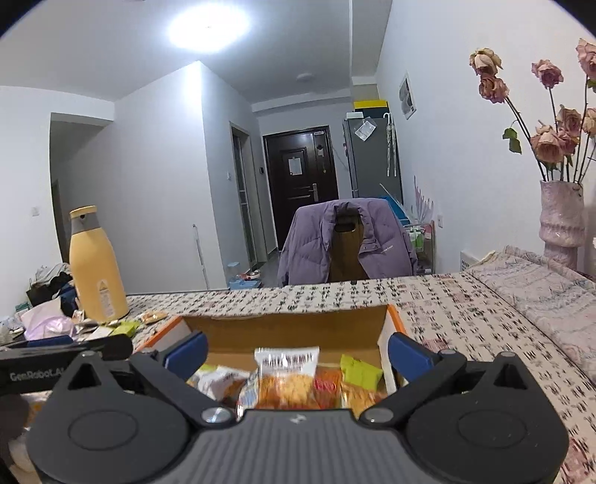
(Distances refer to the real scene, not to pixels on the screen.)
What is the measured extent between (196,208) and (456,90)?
2.56 meters

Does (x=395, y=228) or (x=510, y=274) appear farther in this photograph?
(x=395, y=228)

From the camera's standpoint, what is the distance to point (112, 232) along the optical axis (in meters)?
2.95

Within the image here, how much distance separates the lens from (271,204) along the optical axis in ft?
15.76

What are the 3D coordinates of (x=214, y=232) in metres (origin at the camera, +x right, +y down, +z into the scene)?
(-0.879, -0.384, 2.779)

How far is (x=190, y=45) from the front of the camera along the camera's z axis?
1964 mm

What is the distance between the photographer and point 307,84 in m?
3.55

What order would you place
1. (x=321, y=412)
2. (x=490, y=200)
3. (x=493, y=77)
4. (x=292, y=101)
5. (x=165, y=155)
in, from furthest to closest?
1. (x=292, y=101)
2. (x=165, y=155)
3. (x=490, y=200)
4. (x=493, y=77)
5. (x=321, y=412)

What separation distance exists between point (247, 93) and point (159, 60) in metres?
1.78

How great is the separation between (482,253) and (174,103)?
3148mm

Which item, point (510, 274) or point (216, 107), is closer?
point (510, 274)

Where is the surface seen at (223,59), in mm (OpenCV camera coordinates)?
(-869, -2407, 2423)

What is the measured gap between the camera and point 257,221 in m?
4.14

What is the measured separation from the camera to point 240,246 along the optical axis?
3.42 metres

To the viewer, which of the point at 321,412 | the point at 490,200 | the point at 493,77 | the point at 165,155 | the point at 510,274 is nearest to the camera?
the point at 321,412

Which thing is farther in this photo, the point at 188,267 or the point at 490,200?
the point at 188,267

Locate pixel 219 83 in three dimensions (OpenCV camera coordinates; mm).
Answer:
(-1010, -2360, 2848)

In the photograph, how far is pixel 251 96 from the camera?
12.357ft

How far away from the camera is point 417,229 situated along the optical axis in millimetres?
1828

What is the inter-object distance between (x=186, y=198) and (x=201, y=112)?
0.94m

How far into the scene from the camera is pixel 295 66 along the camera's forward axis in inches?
113.96

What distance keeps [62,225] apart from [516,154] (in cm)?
500.9

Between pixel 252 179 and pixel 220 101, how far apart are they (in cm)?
137.0
